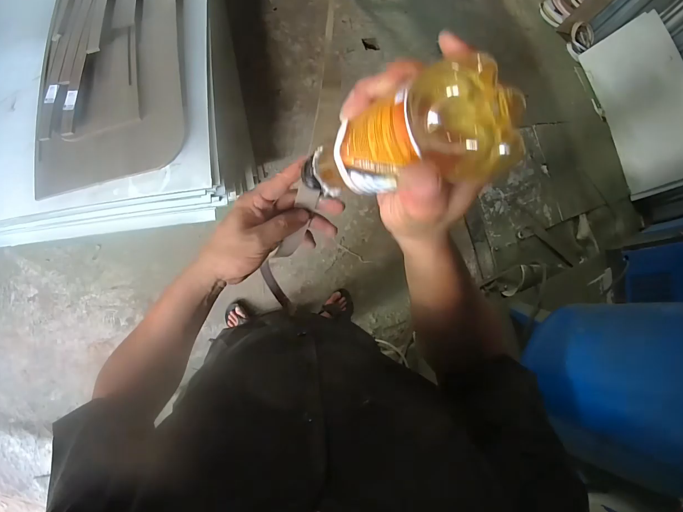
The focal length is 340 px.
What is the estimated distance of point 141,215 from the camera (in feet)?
2.588

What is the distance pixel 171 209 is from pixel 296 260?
2.336 ft

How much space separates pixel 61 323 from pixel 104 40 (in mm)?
1311

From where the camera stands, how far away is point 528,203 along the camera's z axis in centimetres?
171.1

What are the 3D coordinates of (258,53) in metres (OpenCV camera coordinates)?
(-0.389, -1.018, 1.455)

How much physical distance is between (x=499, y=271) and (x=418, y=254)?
154.9 cm

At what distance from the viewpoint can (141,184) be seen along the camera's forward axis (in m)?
0.756

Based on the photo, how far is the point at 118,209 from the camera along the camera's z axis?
761 millimetres

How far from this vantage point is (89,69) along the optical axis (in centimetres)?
67.4

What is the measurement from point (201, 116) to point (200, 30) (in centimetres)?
32.0

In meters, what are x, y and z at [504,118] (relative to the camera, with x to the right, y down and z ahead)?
(0.071, -0.055, 0.124)

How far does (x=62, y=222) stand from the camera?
2.403 feet

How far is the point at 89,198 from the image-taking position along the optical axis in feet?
2.387

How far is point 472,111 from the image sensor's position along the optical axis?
119 millimetres

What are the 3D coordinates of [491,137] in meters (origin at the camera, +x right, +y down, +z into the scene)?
(0.063, -0.046, 0.124)

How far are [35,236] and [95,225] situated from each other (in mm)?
275

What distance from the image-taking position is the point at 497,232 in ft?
5.362
